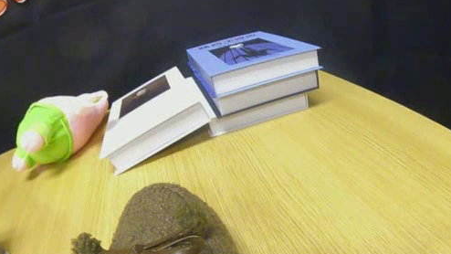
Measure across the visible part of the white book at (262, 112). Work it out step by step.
Real span ≈ 15.0 cm
Opposite edges: (210, 129), (307, 99)
Span in pixels = sqrt((307 - 210)^2 + (129 - 99)^2) = 102 px
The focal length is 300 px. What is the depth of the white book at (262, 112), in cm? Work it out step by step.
Depth = focal length * real span / span in pixels = 300 * 15.0 / 102 = 44.1 cm
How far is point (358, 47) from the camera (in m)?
0.787
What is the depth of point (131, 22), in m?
0.640
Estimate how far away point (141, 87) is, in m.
0.578
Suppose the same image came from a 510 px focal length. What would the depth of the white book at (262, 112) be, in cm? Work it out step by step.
Depth = focal length * real span / span in pixels = 510 * 15.0 / 102 = 75.0 cm
